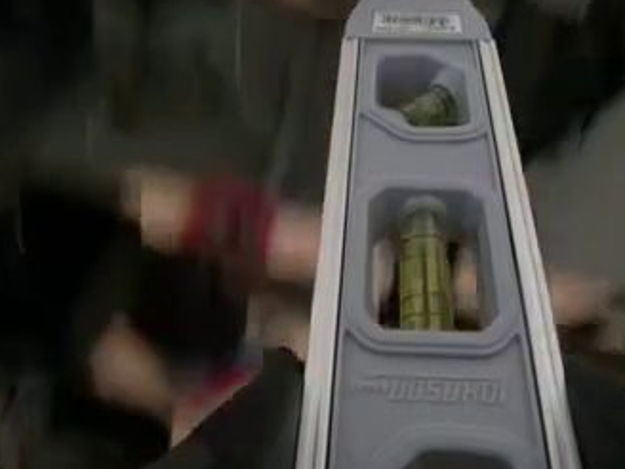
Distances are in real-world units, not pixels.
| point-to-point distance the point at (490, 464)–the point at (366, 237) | 45 millimetres |
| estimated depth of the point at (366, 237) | 109 millimetres |
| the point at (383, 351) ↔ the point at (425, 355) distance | 6 millimetres |
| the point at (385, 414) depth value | 85 millimetres |
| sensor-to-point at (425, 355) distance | 91 millimetres |
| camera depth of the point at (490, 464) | 80 millimetres |
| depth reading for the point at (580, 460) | 79 millimetres |
